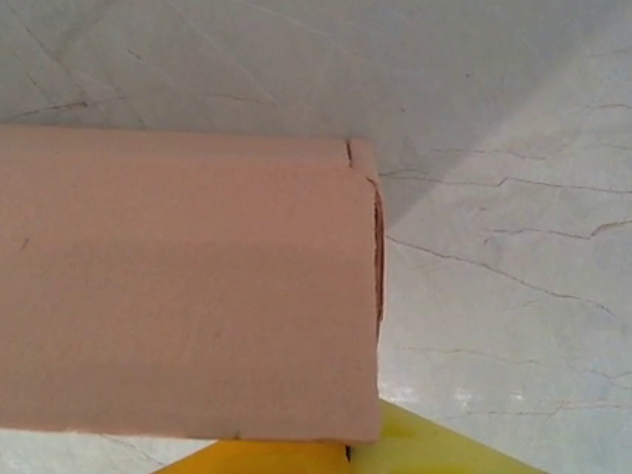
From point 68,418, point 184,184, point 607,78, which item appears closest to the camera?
point 68,418

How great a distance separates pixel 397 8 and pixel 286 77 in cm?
4.0

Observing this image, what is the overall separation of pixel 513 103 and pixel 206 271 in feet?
0.41

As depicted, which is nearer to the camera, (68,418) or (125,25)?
(68,418)

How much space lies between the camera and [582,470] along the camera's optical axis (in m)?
0.20

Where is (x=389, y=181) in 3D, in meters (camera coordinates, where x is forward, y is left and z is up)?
(0.187, -0.024, 0.018)

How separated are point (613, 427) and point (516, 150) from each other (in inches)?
4.09

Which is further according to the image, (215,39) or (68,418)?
(215,39)

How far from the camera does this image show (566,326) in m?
0.19

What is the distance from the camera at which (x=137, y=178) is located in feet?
0.34

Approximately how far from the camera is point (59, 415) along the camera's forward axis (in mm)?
85

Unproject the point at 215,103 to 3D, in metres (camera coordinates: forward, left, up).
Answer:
(0.185, 0.032, 0.043)

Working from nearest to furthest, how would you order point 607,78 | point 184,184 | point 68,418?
point 68,418 → point 184,184 → point 607,78

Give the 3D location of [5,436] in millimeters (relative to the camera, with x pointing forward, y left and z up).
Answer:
(216, 113, -72)

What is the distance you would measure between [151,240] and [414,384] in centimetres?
13.1

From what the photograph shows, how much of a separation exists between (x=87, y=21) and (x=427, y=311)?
0.14 meters

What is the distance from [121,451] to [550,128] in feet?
0.61

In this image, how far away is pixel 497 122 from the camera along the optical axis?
0.592ft

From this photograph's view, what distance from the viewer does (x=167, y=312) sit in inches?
3.62

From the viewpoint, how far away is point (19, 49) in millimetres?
186

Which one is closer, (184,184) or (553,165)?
(184,184)

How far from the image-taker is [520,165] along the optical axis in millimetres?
183

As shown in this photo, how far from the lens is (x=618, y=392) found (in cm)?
19.7
